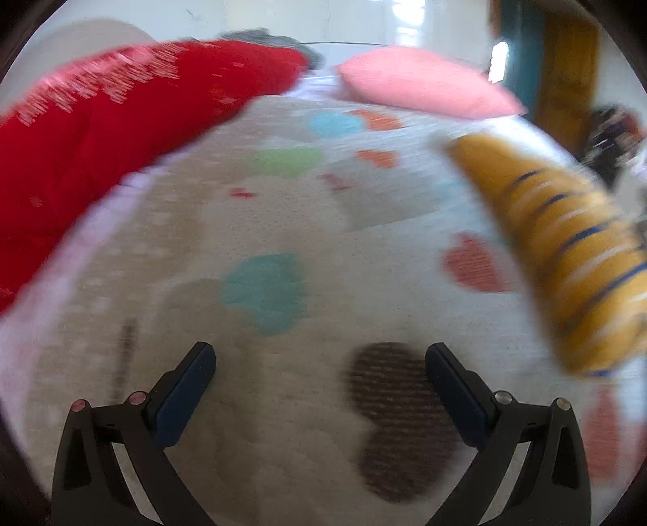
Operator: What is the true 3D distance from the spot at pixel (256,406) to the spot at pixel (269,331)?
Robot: 4.1 cm
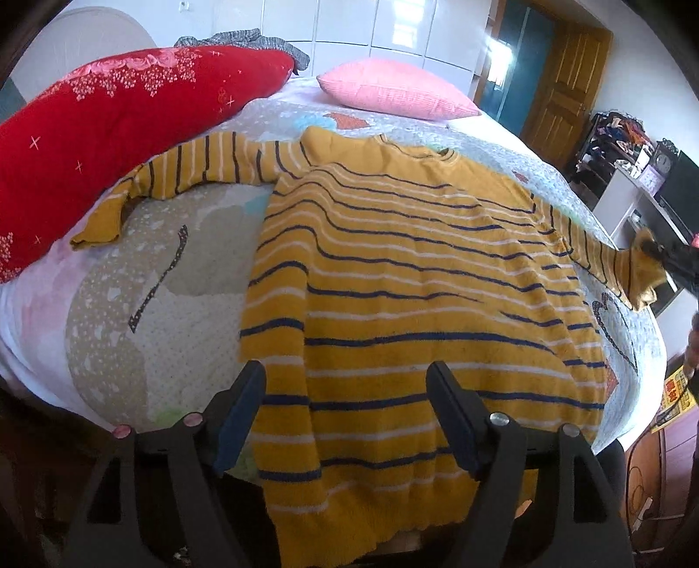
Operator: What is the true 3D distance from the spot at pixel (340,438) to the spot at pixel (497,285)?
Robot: 19.4 cm
